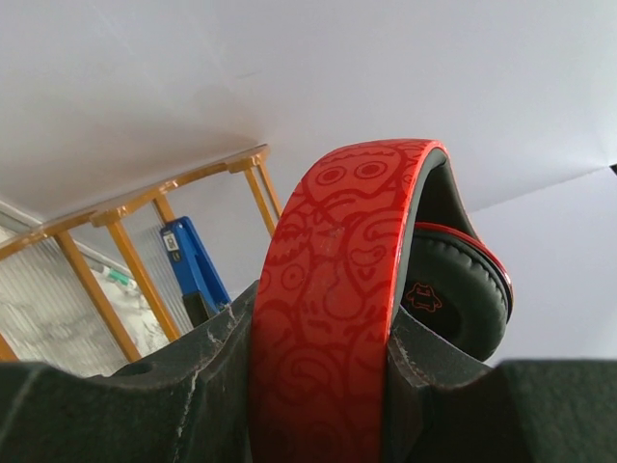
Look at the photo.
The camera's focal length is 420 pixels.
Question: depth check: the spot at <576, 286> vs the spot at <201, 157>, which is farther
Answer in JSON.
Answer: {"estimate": "spot at <576, 286>"}

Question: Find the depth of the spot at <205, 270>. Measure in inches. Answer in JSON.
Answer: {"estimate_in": 21.3}

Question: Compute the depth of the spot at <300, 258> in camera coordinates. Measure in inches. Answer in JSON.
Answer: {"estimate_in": 4.2}

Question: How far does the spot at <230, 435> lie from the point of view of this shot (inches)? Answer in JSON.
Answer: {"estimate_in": 3.6}

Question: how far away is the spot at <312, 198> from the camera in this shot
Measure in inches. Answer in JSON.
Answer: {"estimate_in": 4.5}

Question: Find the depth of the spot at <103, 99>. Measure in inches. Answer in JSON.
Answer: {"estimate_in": 16.8}

